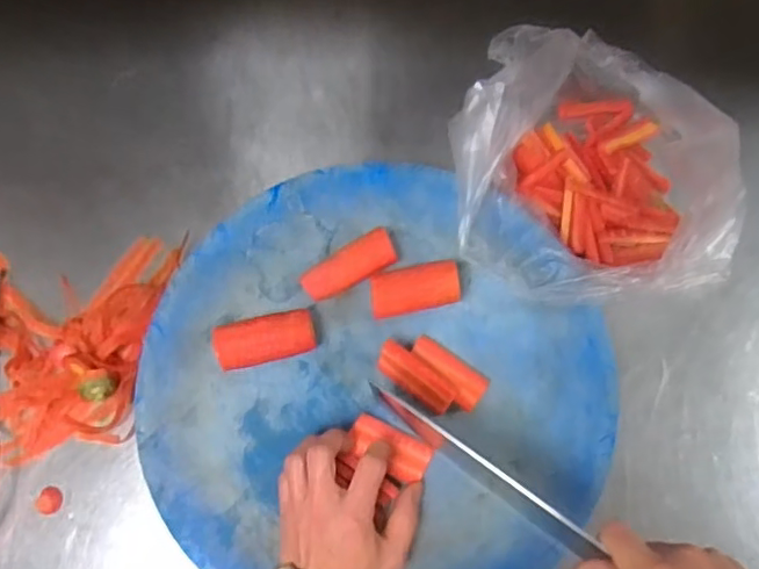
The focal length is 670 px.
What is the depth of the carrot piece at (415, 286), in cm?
58.6
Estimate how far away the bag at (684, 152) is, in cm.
62.6
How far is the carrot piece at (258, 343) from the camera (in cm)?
57.0
